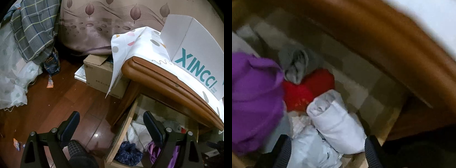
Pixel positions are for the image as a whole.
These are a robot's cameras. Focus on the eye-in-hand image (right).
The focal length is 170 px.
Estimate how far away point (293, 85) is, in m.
0.243
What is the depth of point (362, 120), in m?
0.292
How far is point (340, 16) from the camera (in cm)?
10.2
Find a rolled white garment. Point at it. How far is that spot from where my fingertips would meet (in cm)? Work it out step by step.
Where the fingertips would meet: pixel (328, 139), depth ≈ 12.9 cm
Rolled white garment: pixel (337, 121), depth ≈ 21.3 cm
Ahead = object depth − fingertip depth = 21.3 − 12.9 = 8.4 cm
Right of the fingertips ≈ 1.2 cm
Down from the fingertips ≈ 0.1 cm
Straight-line distance = √(ahead² + right² + down²) = √(8.4² + 1.2² + 0.1²) = 8.5 cm
